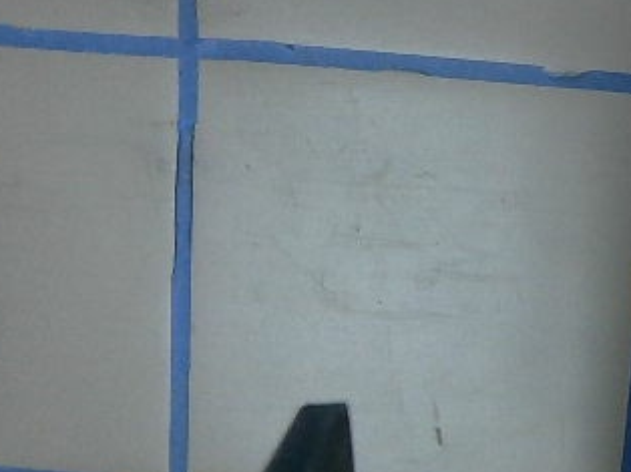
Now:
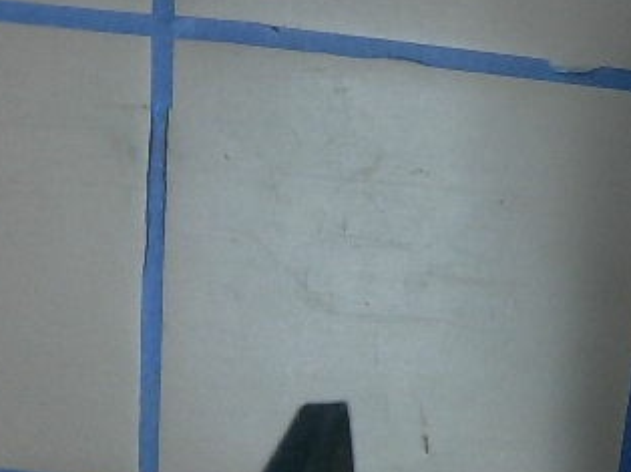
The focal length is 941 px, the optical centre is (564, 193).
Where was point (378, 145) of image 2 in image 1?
[387, 151]
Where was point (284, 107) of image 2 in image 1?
[299, 119]
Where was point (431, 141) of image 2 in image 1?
[435, 146]
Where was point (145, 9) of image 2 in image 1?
[172, 33]
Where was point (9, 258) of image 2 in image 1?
[48, 268]
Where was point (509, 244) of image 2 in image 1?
[511, 240]
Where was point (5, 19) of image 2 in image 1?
[45, 46]
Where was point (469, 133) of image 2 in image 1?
[470, 137]
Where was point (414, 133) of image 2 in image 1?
[420, 139]
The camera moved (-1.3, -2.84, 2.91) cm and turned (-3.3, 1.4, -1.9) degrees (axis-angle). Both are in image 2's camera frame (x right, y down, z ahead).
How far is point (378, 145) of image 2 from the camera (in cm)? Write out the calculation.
Match in image 1: (387, 151)
Lens distortion: small
Corrected for the turn = (387, 151) rotated by (3.3, -1.4, 1.9) degrees = (365, 90)
Parallax in y = 90 − 145 = -55 px
Pixels from centre = 90 − 193 = -103 px
Depth = (focal length × move down − pixels from centre × move ahead) / parallax = (941 × (-2.84) − (-103) × 2.91) / (-55) = (-2672.44 − (-299.73)) / (-55) = -2372.71 / (-55) = 43.1 cm
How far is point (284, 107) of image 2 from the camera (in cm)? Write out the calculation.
Match in image 1: (299, 119)
Lens distortion: small
Corrected for the turn = (299, 119) rotated by (3.3, -1.4, 1.9) degrees = (276, 54)
Parallax in y = 54 − 107 = -53 px
Pixels from centre = 54 − 193 = -139 px
Depth = (focal length × move down − pixels from centre × move ahead) / parallax = (941 × (-2.84) − (-139) × 2.91) / (-53) = (-2672.44 − (-404.49)) / (-53) = -2267.95 / (-53) = 42.8 cm
